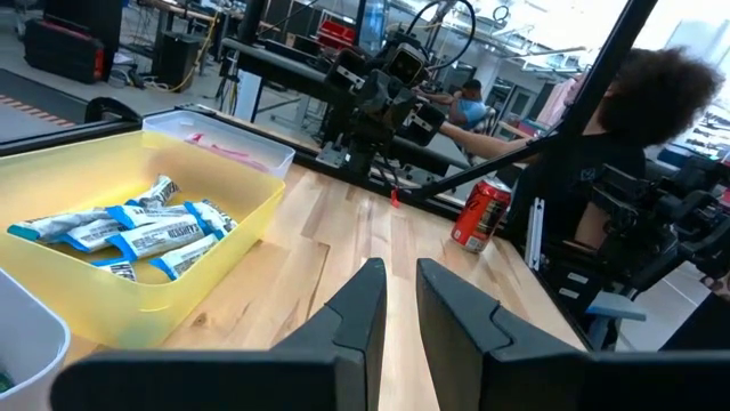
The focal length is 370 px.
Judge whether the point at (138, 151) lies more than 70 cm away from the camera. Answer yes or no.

No.

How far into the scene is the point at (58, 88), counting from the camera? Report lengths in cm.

303.6 cm.

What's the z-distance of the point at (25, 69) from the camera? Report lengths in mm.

3165 mm.

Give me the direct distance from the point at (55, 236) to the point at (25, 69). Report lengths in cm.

412.0 cm.

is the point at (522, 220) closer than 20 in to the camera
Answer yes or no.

No.

